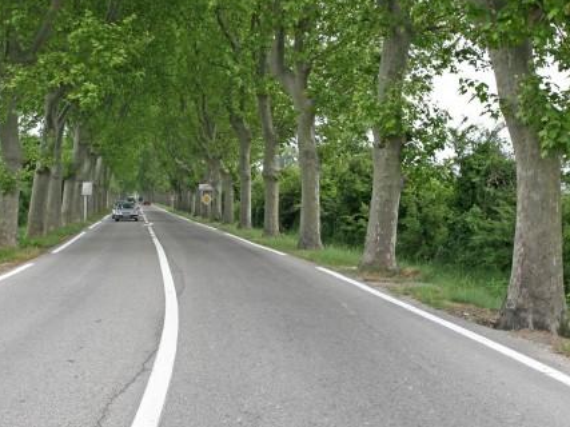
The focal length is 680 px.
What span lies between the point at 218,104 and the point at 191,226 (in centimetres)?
757

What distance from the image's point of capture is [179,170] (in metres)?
65.6

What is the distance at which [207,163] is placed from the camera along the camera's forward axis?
160ft

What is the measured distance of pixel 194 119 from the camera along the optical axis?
43.7m

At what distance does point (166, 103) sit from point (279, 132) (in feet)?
28.5

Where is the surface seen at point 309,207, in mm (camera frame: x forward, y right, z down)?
(21579, 729, -200)

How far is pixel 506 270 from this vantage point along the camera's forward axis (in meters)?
17.3

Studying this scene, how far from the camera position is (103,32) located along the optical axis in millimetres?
17726

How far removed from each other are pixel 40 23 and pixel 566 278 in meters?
16.3

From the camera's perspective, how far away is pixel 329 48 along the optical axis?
834 inches

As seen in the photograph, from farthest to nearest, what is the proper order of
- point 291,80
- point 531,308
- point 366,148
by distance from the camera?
point 366,148, point 291,80, point 531,308

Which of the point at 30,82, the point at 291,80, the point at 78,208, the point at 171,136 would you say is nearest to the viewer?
the point at 30,82

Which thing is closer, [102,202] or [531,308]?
[531,308]

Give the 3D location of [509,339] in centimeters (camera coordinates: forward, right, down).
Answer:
(787, 244, 138)

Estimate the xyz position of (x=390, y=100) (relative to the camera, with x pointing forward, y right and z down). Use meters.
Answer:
(12.33, 1.86, -2.02)

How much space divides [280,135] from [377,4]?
20.0m

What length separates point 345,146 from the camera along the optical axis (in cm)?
2600

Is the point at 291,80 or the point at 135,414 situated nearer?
the point at 135,414

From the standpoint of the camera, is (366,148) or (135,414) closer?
(135,414)

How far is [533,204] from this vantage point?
905 centimetres

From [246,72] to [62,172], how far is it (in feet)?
40.7

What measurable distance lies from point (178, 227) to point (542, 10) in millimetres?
30574

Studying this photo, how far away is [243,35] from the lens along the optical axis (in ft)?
81.5
